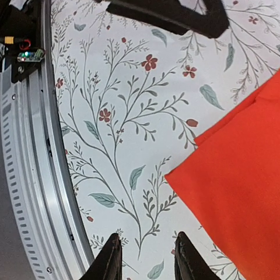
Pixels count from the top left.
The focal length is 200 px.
**Which is the closer of the two, the floral cover near (127, 116) or the metal rail near (45, 176)?**
the floral cover

**Estimate the distance from the camera to the spot at (144, 24). [cm]**
21.7 centimeters

**What depth would a depth sensor at the camera report for the spot at (278, 144), in cm?**
13.7 centimeters

**What's the range from the camera to the spot at (200, 258), in cm?**
6.6 centimeters

**What's the depth of the spot at (180, 71) in this frame, in cm?**
19.6 centimeters

**In this picture, how far from the camera is the spot at (226, 213), in cm?**
14.9 centimeters

